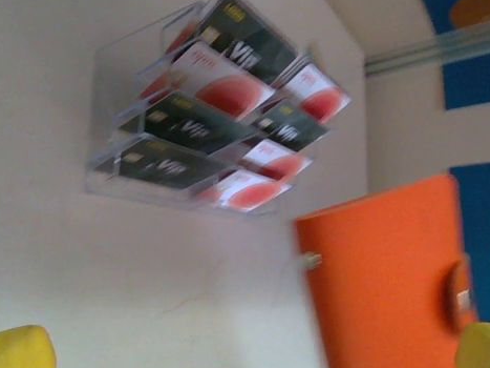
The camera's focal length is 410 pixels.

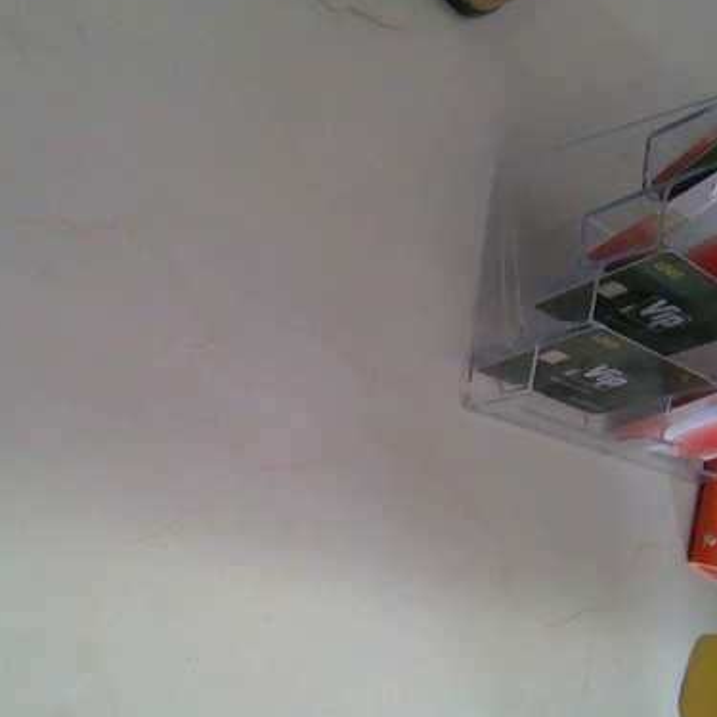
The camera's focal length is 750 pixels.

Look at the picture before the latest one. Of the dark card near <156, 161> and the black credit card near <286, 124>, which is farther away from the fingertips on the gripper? the black credit card
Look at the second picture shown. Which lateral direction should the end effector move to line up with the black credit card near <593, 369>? right
